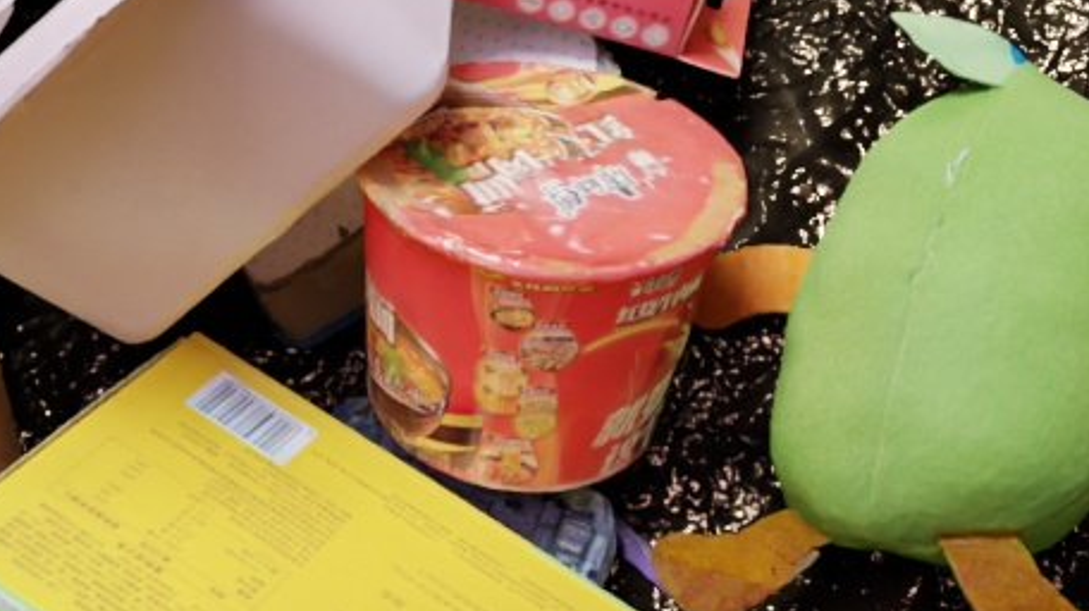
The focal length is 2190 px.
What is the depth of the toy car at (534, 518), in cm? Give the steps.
Edge pixels: (352, 397), (615, 567)
Actual size ~ 11.5 cm
Size in pixels = sqrt((615 - 352)**2 + (567 - 397)**2) = 313 px
Distance = focal length * actual size / size in pixels = 2190 * 11.5 / 313 = 80.5 cm
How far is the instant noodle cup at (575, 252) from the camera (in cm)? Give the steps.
Edge pixels: (551, 64), (551, 493)
Actual size ~ 15.4 cm
Size in pixels = 493 - 64 = 429 px
Distance = focal length * actual size / size in pixels = 2190 * 15.4 / 429 = 78.6 cm
